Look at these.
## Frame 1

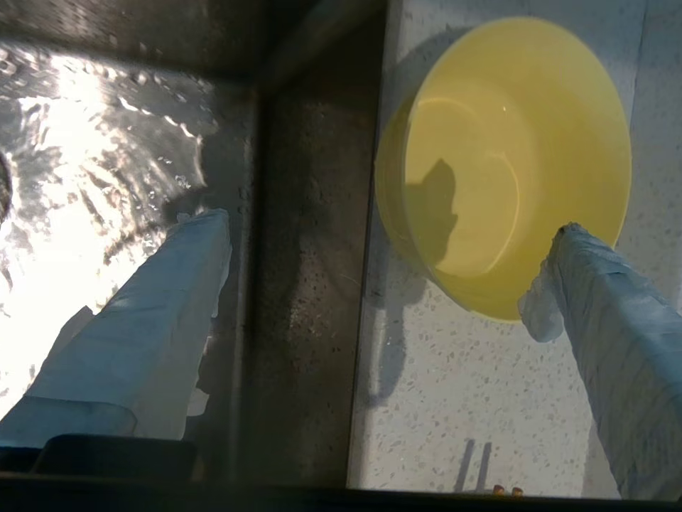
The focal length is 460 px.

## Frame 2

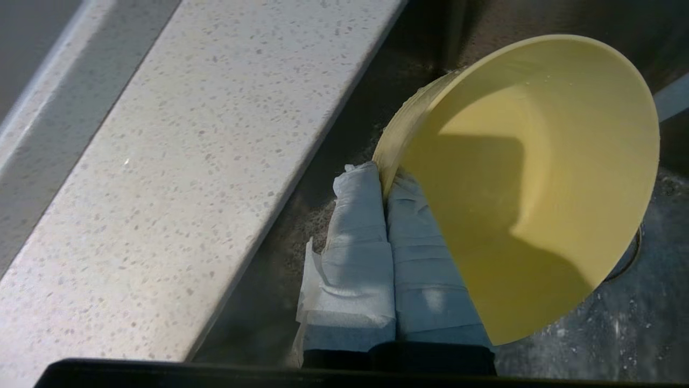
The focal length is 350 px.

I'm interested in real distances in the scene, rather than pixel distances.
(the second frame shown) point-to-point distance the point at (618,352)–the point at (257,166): 17.3 inches
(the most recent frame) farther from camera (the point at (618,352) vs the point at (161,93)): the point at (618,352)
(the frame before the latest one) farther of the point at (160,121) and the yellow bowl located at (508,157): the point at (160,121)
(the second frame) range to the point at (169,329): 8.9 inches
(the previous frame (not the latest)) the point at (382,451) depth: 9.4 inches
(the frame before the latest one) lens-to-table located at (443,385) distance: 9.9 inches
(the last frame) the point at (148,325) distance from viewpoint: 8.9 inches
